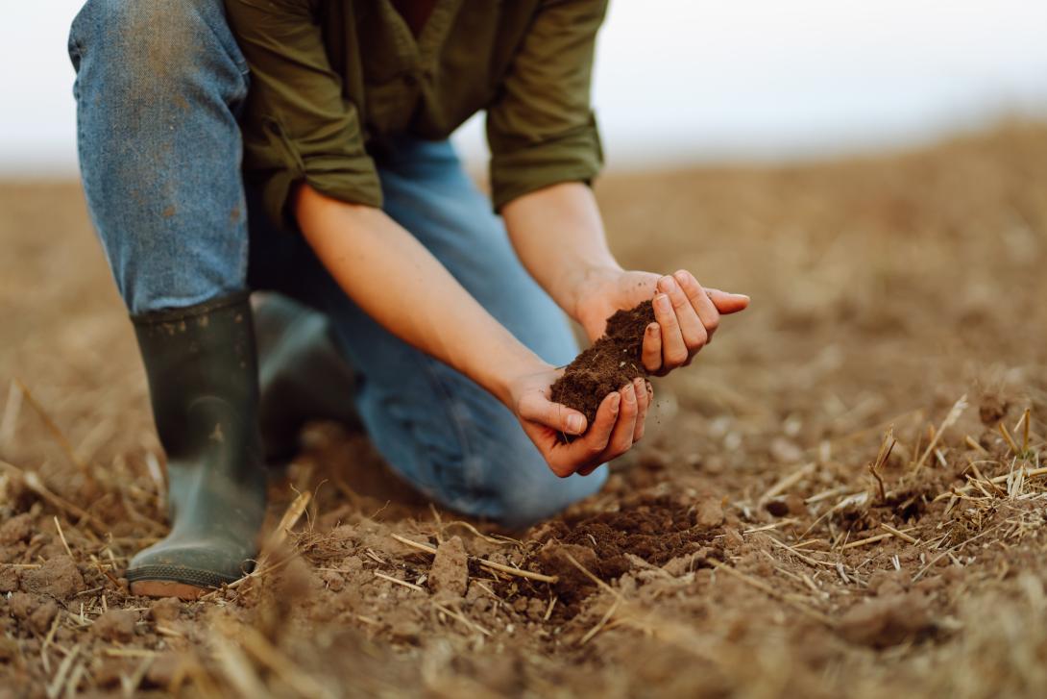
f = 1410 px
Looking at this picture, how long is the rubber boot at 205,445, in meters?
0.30 m
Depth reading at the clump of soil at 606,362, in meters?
1.29 m
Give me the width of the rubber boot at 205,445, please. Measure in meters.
0.10 m
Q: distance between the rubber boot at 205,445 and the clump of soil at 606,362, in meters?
0.44 m
